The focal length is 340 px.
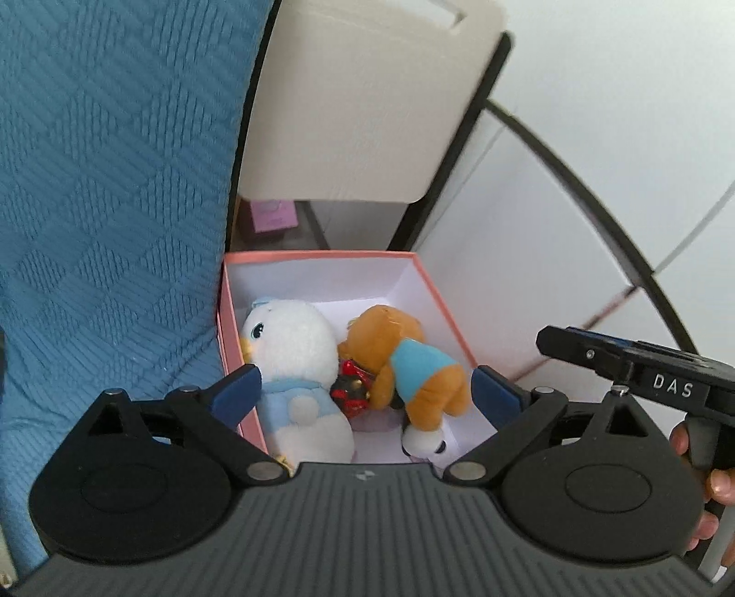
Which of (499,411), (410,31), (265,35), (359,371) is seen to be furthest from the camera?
(359,371)

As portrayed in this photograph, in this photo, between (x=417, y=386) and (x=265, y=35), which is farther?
(x=417, y=386)

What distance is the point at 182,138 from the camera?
227 mm

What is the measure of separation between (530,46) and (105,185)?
62.9 cm

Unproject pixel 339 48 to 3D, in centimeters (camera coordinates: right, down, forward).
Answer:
(-3.1, -23.4, 26.5)

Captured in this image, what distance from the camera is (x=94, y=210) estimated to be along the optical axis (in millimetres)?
233

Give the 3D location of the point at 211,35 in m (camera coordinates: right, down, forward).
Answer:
(-0.116, -0.188, 0.175)

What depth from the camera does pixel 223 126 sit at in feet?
0.781

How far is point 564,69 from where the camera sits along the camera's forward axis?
15.07 inches

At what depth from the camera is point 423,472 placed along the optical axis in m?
0.060

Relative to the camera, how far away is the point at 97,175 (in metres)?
0.212

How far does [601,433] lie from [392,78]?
0.365 meters

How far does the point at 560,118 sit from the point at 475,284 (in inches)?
12.27

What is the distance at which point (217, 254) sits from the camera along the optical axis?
348 mm

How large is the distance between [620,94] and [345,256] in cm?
49.0

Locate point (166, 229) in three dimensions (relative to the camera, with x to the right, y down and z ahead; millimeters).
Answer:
(-197, -63, 284)

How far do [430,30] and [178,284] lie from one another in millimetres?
388

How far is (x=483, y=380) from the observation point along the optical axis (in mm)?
119

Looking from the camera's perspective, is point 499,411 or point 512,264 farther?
point 512,264

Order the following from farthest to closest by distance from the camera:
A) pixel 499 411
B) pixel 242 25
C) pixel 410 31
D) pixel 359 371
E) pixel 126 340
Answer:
pixel 359 371 → pixel 126 340 → pixel 410 31 → pixel 242 25 → pixel 499 411

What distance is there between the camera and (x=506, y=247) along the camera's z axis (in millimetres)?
506

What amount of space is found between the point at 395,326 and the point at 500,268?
0.193m

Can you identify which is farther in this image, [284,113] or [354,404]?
[354,404]
